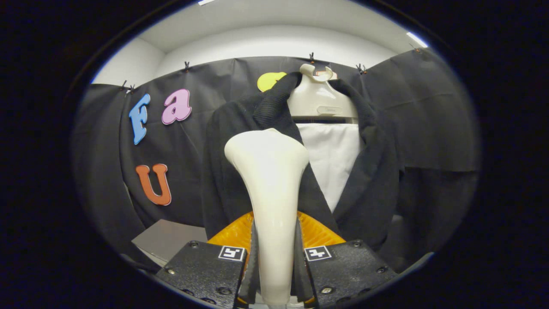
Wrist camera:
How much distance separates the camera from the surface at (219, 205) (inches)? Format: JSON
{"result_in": 7.3}
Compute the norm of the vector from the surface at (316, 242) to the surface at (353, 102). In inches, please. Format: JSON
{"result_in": 10.4}
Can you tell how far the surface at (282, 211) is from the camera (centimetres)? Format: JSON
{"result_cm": 10.7}
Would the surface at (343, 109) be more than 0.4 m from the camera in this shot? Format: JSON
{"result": false}
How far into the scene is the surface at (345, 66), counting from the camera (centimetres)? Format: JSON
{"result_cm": 70.8}
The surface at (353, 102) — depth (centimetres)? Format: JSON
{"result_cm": 21.9}
